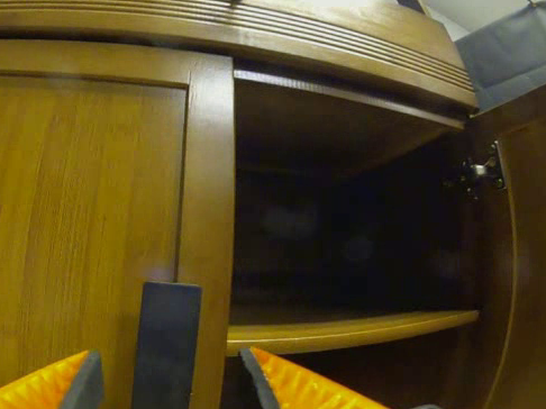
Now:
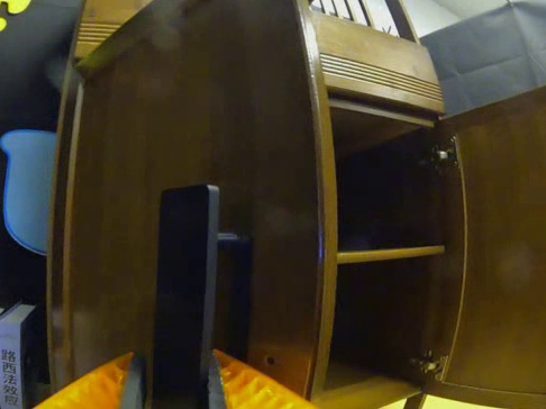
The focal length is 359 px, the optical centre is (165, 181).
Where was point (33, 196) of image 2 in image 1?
out of view
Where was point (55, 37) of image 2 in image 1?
hidden
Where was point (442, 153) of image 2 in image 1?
[478, 168]
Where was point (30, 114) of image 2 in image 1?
out of view
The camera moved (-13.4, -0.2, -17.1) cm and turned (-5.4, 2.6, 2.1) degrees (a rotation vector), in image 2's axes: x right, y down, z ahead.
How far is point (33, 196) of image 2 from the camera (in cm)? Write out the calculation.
In image 1: out of view, so can't triangulate
Estimated depth ≈ 77.1 cm
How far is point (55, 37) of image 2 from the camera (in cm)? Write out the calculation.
In image 1: hidden, so can't triangulate
Estimated depth ≈ 85.6 cm
